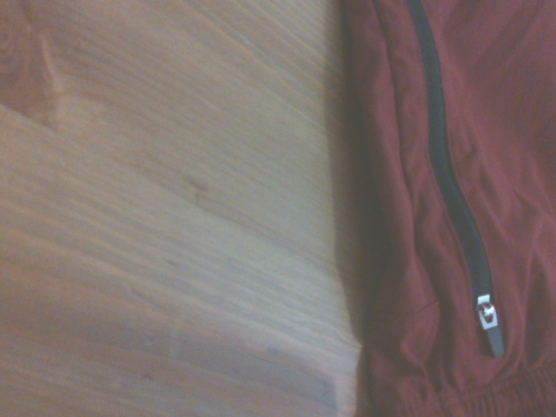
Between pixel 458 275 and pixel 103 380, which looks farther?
pixel 458 275

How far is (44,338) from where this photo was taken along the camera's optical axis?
0.124 metres

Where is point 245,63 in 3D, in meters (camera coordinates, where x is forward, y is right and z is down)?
(0.168, -0.010, -0.048)

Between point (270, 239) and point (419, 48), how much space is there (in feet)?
0.306

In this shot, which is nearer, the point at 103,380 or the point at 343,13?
the point at 103,380

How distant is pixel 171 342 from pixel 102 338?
0.019 meters

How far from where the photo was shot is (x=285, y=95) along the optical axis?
0.176 metres

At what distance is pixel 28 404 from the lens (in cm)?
12.1

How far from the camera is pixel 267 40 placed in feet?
0.574

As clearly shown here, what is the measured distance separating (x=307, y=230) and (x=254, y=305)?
0.032 meters

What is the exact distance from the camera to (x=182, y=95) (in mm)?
154

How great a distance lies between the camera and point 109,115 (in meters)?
0.141

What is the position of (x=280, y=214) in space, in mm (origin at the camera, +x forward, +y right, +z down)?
(168, 2, 0)

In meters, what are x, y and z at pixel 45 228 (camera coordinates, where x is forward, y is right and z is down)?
(0.127, -0.055, 0.003)

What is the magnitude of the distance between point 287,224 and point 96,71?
7.2cm

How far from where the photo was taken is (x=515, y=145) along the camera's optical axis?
241 millimetres

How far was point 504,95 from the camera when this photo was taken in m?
0.239

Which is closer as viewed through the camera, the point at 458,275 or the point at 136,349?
the point at 136,349

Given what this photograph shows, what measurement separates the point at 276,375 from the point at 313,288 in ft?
0.098

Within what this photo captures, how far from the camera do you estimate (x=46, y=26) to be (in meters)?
0.135

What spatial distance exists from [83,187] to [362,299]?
100mm
